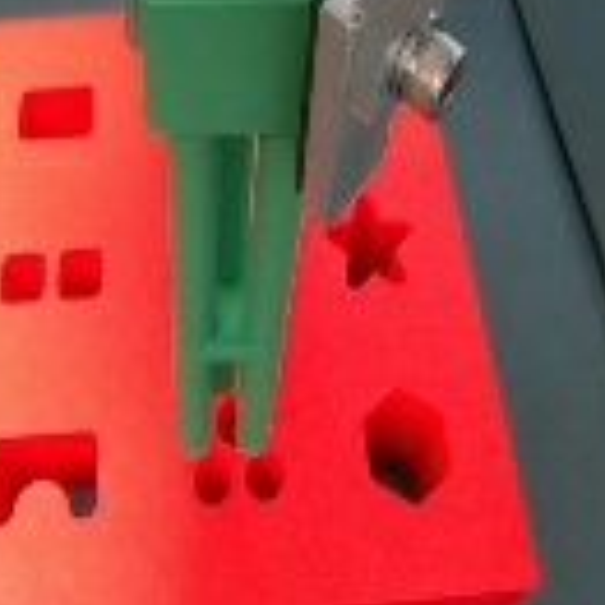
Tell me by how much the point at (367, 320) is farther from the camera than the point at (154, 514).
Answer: 43 mm
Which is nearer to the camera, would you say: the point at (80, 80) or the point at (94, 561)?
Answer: the point at (94, 561)
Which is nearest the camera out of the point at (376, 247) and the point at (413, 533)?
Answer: the point at (413, 533)
